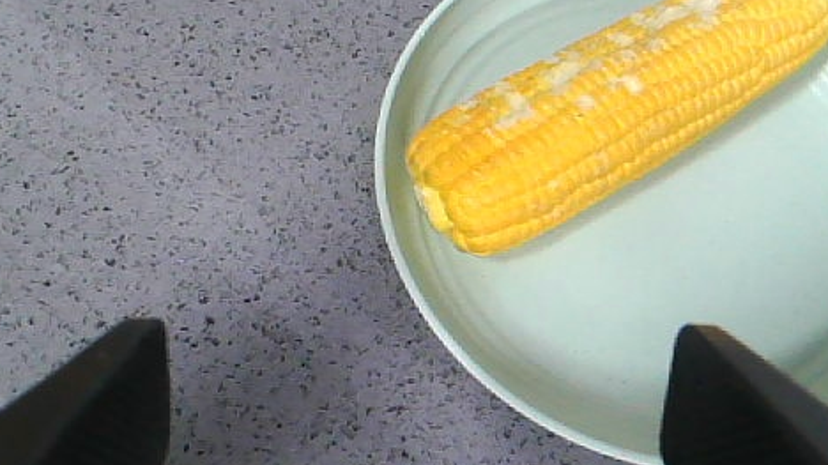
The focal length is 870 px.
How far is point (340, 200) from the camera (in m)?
0.30
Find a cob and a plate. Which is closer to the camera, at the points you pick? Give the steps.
Cob: pixel (572, 128), depth: about 26.7 cm
Plate: pixel (811, 230), depth: about 29.9 cm
Depths: 26.7 < 29.9
Answer: cob
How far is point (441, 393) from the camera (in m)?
0.27
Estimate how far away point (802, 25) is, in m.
0.29
